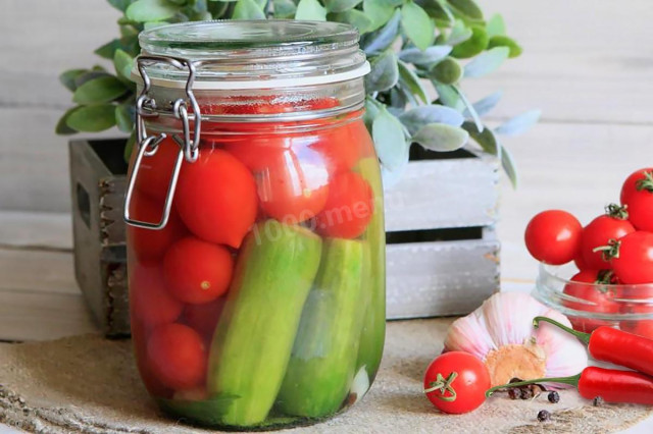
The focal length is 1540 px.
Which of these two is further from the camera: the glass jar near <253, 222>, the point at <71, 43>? The point at <71, 43>.
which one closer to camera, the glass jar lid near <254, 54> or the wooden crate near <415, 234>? The glass jar lid.
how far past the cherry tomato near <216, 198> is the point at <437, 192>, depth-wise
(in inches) About 6.8 inches.
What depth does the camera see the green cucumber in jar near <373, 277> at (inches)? About 27.2 inches.
